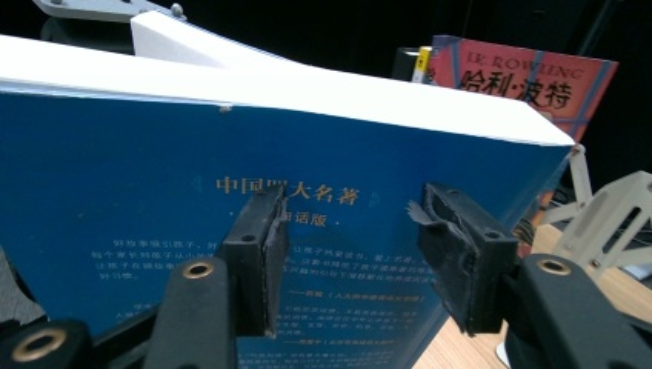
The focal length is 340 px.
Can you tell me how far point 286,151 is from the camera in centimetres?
9.0

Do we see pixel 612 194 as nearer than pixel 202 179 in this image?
No

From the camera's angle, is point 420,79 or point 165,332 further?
point 420,79

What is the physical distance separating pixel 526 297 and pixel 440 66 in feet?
0.910

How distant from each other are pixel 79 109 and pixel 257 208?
4.9cm

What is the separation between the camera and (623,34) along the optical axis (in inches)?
62.42

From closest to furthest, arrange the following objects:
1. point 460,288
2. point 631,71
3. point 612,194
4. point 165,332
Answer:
point 165,332 → point 460,288 → point 612,194 → point 631,71

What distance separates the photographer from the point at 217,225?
10.7cm

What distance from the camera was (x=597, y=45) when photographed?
1.727 metres

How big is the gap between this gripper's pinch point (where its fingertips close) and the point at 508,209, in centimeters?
5.4

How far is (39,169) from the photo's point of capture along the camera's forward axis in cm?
8.9

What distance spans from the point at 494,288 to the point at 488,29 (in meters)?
1.657

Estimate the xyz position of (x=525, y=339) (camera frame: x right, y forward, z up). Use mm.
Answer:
(39, 65, -30)

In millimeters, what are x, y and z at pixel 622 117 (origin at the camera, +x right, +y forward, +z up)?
(1345, 1505, 304)

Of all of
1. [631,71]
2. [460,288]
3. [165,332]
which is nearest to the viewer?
[165,332]

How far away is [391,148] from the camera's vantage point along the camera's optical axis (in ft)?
0.300

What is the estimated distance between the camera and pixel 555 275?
2.46 inches

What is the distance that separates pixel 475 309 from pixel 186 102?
83mm

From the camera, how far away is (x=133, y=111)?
8.1cm

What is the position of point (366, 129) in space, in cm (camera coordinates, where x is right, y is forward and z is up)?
(1.1, 8.8, 1.4)

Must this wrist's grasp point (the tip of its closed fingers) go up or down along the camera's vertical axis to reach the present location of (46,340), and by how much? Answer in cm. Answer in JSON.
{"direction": "down", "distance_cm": 1.8}

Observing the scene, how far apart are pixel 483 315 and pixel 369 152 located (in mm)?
48

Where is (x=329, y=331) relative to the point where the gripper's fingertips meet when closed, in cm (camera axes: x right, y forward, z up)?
(-0.7, 6.3, -7.0)

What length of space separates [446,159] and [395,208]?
0.074ft

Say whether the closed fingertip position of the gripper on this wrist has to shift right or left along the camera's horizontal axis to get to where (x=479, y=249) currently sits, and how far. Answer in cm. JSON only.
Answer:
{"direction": "right", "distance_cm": 2.4}

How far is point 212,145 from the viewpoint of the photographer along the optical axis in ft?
0.289

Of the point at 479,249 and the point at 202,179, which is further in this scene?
the point at 202,179
